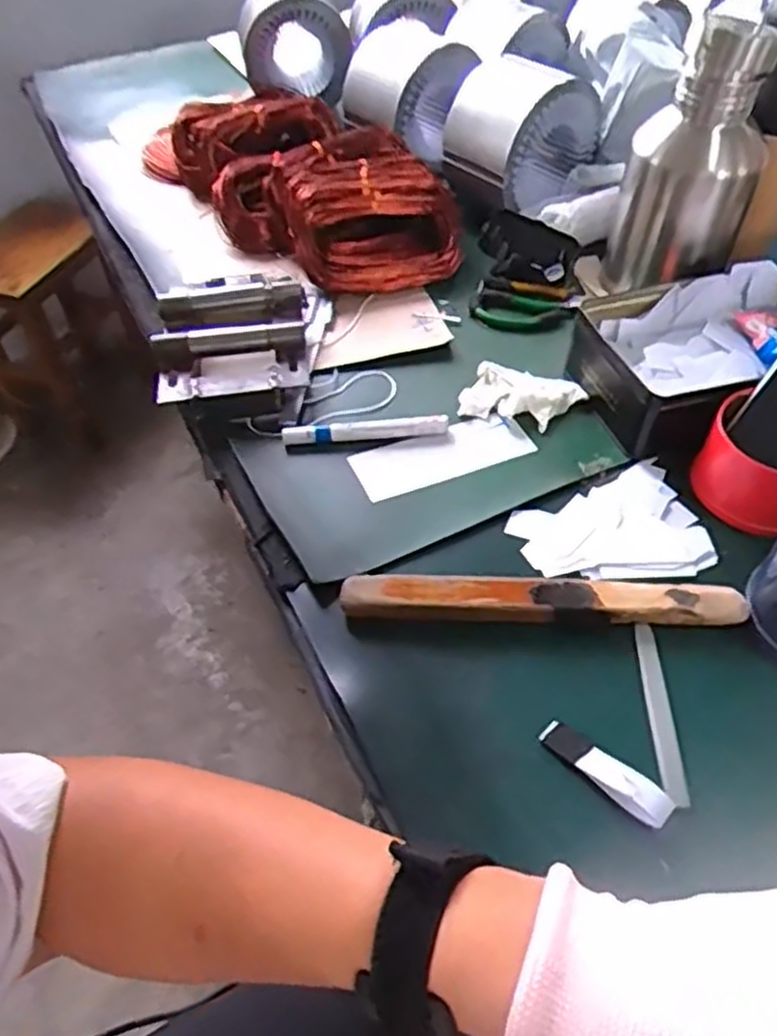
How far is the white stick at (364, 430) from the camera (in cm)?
64.2
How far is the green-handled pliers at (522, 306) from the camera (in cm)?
76.0
